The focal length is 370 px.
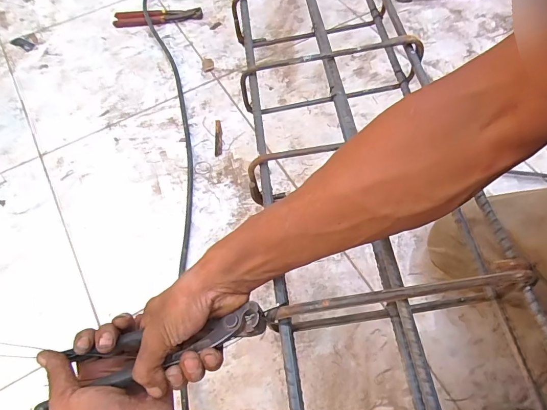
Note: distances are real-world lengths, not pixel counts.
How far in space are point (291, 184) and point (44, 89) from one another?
587 millimetres

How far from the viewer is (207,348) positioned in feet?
1.083

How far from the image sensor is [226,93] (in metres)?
0.815

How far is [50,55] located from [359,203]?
898 mm

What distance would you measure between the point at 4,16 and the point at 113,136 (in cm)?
49.4

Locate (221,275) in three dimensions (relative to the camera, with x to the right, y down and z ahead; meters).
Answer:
(-0.045, 0.061, 0.327)

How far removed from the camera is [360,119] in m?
0.778

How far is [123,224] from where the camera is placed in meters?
0.665

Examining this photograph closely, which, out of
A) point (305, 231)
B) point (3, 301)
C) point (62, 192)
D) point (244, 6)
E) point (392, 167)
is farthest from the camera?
point (62, 192)

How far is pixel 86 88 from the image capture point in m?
0.822

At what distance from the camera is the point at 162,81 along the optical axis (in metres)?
0.828

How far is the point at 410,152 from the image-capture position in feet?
0.858

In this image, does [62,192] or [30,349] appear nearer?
[30,349]

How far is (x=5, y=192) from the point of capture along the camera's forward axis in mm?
707

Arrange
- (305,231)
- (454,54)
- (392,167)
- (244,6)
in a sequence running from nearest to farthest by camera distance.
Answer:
1. (392,167)
2. (305,231)
3. (244,6)
4. (454,54)

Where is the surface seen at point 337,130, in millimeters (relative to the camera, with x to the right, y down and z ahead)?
(133, -155, 765)

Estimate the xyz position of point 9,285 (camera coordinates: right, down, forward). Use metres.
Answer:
(-0.437, 0.132, 0.624)

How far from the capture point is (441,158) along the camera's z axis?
10.18 inches

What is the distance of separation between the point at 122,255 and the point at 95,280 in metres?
0.057

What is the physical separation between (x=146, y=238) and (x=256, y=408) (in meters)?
0.326

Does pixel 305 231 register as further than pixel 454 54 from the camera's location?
No

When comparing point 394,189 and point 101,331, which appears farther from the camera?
point 101,331
